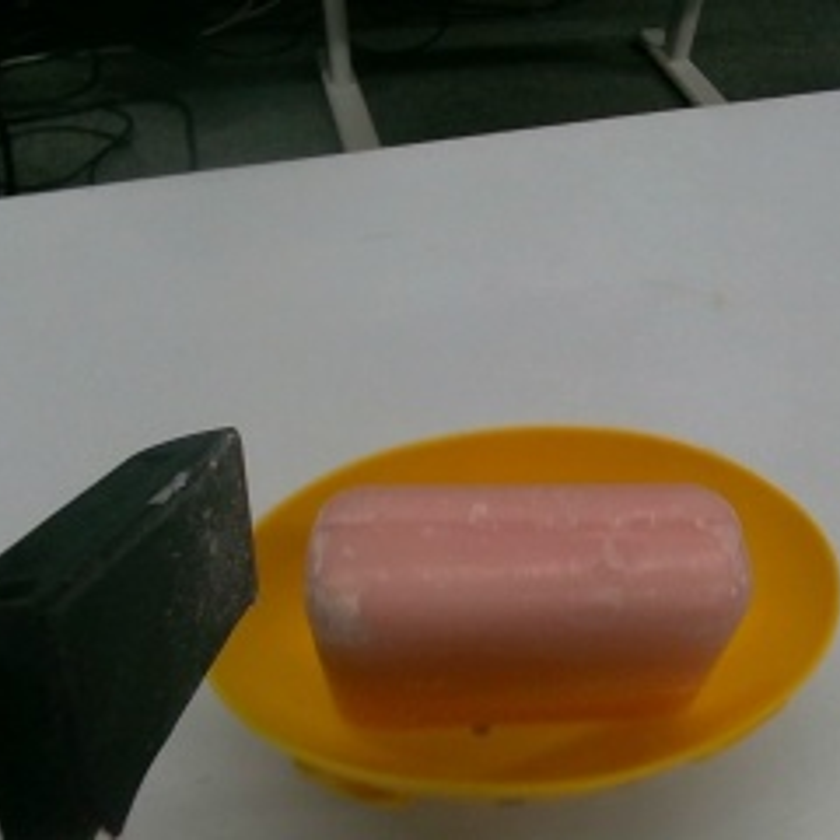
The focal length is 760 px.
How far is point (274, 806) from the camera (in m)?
0.173
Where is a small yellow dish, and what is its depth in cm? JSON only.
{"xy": [540, 761], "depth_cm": 15.2}
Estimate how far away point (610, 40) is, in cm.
176.5
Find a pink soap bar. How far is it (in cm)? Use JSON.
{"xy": [519, 603], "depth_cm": 12.6}
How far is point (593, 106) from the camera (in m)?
1.585
